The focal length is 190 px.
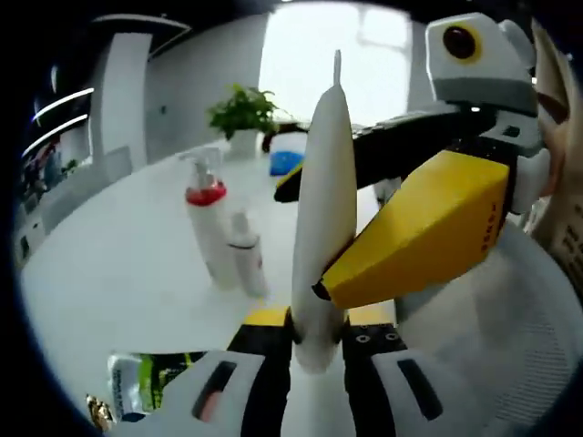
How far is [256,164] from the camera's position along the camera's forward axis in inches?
28.59

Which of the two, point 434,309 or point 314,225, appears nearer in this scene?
point 314,225

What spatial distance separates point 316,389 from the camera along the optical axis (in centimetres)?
12.9

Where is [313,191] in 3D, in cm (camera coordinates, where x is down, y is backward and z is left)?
(-1.1, -6.7, -0.1)

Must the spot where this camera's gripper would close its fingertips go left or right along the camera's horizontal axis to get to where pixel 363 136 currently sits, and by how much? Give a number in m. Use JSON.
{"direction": "right", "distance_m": 0.029}

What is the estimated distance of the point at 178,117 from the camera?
195.7 cm

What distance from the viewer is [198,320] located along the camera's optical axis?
0.176m

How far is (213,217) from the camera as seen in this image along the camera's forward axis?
0.550 ft

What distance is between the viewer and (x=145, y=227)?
0.315 metres

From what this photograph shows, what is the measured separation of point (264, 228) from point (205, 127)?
2.544m

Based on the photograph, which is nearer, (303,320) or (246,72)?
(303,320)

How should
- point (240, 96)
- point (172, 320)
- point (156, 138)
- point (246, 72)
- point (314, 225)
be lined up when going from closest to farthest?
point (314, 225) → point (172, 320) → point (240, 96) → point (246, 72) → point (156, 138)

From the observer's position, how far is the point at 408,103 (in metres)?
1.668

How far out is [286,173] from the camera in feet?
1.943

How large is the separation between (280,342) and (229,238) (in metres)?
0.122

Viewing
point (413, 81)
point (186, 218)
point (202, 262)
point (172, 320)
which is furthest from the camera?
point (413, 81)

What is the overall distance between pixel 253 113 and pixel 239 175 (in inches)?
14.68

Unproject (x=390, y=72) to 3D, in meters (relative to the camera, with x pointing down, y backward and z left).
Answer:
(-1.681, -1.510, -0.887)

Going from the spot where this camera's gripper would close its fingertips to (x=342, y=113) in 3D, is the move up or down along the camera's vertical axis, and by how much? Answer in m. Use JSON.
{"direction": "up", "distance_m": 0.090}

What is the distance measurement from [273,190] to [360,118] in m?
1.901

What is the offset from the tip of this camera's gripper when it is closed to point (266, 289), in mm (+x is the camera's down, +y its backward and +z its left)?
(30, -102, 51)

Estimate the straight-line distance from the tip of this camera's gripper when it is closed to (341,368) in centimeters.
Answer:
9.9

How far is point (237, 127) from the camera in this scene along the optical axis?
2.447ft

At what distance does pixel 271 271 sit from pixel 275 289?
0.032 meters

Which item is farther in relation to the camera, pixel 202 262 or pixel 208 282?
pixel 202 262

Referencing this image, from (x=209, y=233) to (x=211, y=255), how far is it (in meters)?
0.030

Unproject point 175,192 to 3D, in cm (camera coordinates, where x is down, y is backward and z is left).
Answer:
(-9.5, -47.2, 40.4)
